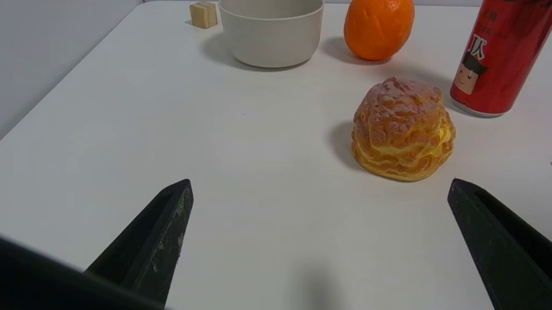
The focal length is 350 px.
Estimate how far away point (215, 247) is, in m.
0.215
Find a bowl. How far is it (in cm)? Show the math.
Position in the image: (272, 28)
Endpoints: (223, 33), (320, 33)
Apparent size = 320 - 223 = 97 px
Physical size ~ 10.3 cm
Depth = focal length * physical size / apparent size = 350 * 10.3 / 97 = 37.2 cm
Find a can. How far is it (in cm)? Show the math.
Position in the image: (514, 25)
Endpoints: (472, 33), (533, 64)
Apparent size = sqrt((533 - 472)**2 + (64 - 33)**2) = 68 px
Physical size ~ 5.4 cm
Depth = focal length * physical size / apparent size = 350 * 5.4 / 68 = 27.8 cm
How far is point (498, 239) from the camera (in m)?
0.090
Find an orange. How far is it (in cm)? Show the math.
Position in the image: (378, 23)
Endpoints: (344, 30), (410, 30)
Apparent size = 410 - 344 = 66 px
Physical size ~ 7.0 cm
Depth = focal length * physical size / apparent size = 350 * 7.0 / 66 = 37.1 cm
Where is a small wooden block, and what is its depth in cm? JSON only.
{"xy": [204, 17], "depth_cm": 46.1}
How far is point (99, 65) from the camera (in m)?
0.388
